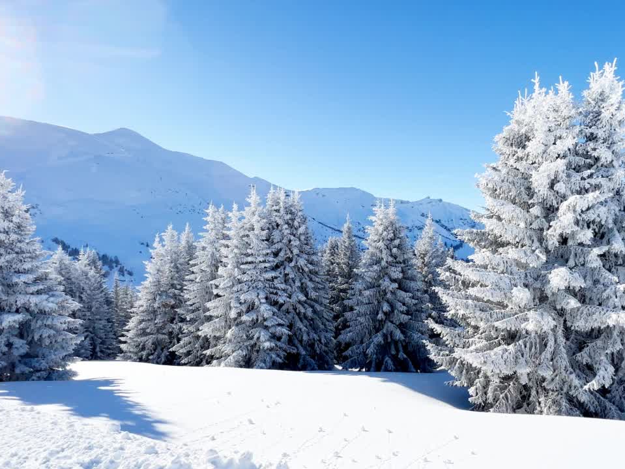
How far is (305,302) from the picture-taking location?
2275cm

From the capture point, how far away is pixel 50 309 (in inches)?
615

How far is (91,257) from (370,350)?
67.2m

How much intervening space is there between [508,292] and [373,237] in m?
12.3

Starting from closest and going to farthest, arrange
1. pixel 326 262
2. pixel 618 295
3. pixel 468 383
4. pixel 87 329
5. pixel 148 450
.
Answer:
pixel 148 450, pixel 618 295, pixel 468 383, pixel 326 262, pixel 87 329

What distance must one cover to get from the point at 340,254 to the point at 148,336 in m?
15.2

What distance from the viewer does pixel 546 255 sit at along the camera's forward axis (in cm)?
1100

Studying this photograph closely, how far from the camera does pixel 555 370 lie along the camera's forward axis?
1027 centimetres

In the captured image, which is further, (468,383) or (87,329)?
(87,329)

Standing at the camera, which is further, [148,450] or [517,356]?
[517,356]

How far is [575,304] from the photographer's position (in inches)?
385

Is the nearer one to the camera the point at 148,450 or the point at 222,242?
the point at 148,450

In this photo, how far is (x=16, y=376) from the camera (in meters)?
15.1

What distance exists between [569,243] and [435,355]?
5.46 metres

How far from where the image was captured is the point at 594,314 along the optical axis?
32.4 ft

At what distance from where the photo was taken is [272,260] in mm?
22292

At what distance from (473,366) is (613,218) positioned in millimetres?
6029

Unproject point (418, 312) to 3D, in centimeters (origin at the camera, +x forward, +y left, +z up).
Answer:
(2271, -639, -472)

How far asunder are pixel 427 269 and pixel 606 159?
54.1 ft

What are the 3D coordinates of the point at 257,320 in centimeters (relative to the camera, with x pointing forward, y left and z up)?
(2152, 298, -478)

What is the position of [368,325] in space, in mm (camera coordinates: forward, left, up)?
(22096, -3292, -5308)

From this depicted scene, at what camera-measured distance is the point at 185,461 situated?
20.2 feet

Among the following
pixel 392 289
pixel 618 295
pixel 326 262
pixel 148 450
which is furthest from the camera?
pixel 326 262
